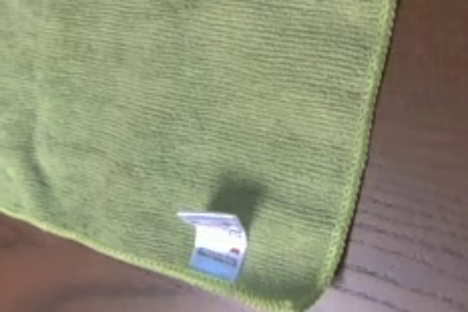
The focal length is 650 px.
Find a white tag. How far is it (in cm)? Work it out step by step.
Location: (217, 256)
Opposite edges: (211, 214), (211, 274)
Span in pixels = 274 - 214 = 60 px
Real span ≈ 2.4 cm
Distance from the camera = focal length × real span / span in pixels = 650 × 2.4 / 60 = 26.0 cm
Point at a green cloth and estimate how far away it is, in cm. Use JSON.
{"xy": [119, 9], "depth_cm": 26.0}
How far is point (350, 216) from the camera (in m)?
0.222
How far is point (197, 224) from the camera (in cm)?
25.2
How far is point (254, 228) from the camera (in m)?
0.240
